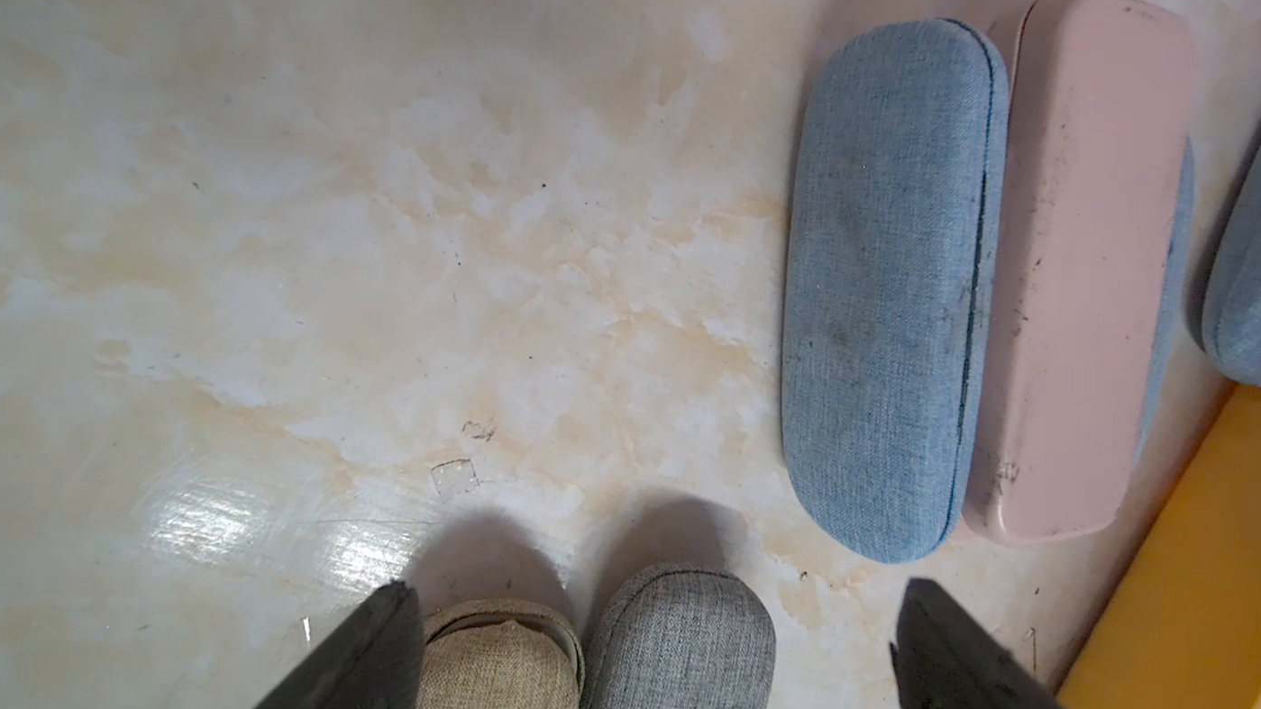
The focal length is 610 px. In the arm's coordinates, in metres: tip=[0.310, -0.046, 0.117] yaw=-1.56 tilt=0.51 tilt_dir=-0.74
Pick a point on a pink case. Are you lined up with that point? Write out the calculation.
Pink case: pixel (1096, 51)
Where the gripper would land: (531, 422)
Gap right in the picture ≈ 0.153 m
Gap up in the picture ≈ 0.103 m
Picture right, in the arm's axes = (cos(yaw), sin(yaw)) = (cos(-1.56), sin(-1.56)) = (0.011, -1.000)
Picture up, in the arm's axes = (-sin(yaw), cos(yaw)) = (1.000, 0.011)
Move = gap right × picture right + gap up × picture up = 0.153 × (0.011, -1.000) + 0.103 × (1.000, 0.011) = (0.105, -0.152) m
New position = tip + move = (0.310, -0.046) + (0.105, -0.152) = (0.415, -0.198) m
Distance to move = √(0.105² + (-0.152)²) = 0.185 m
Lined up (within 0.02 m)? 0.185 ≥ 0.02, so no
